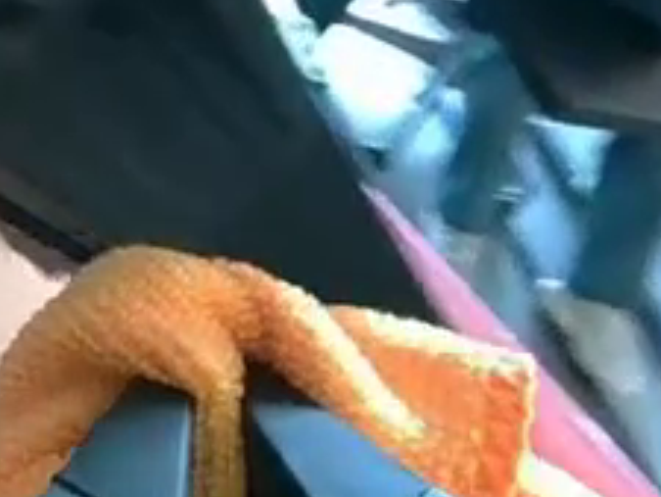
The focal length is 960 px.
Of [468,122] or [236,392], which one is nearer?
[236,392]

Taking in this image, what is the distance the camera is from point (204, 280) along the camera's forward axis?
0.099m

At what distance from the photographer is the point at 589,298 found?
2083mm

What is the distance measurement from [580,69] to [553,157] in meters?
1.328

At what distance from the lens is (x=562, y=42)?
1049 millimetres

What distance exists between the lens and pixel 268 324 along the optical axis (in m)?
0.099

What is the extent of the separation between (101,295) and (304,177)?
3.0 cm

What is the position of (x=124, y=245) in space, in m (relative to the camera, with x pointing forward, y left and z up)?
(0.108, 0.024, 0.000)

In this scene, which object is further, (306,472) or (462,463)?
(462,463)

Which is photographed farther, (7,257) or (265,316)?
(7,257)

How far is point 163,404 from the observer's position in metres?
0.090

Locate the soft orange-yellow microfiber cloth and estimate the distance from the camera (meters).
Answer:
(236, 354), 0.098 meters

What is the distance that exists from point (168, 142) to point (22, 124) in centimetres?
1.7

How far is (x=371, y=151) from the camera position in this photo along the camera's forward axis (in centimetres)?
211.3

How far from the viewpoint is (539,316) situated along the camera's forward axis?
212.3 cm

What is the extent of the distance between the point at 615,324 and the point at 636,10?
43.00 inches

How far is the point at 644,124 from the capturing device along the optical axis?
1.069 meters

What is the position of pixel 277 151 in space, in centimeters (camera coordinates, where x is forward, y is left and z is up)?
(11.4, 0.7, 1.1)
